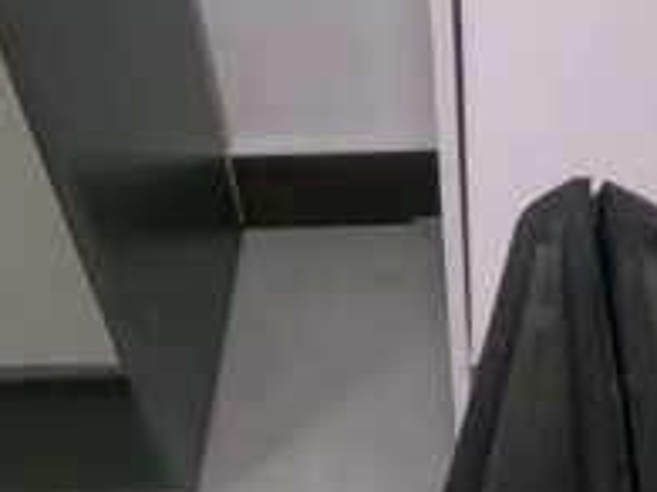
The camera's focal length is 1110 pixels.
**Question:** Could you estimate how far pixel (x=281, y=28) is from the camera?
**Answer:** approx. 90.5cm

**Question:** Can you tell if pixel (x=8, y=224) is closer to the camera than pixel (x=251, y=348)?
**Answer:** yes

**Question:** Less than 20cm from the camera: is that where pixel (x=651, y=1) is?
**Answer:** no

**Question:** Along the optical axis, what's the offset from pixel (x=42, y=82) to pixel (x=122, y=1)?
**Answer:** approx. 12.8cm

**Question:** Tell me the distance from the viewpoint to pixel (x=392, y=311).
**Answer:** approx. 93.6cm

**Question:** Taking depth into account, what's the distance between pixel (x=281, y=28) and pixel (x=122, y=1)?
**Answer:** approx. 21.1cm

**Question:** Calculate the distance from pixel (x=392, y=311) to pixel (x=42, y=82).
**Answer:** approx. 42.5cm

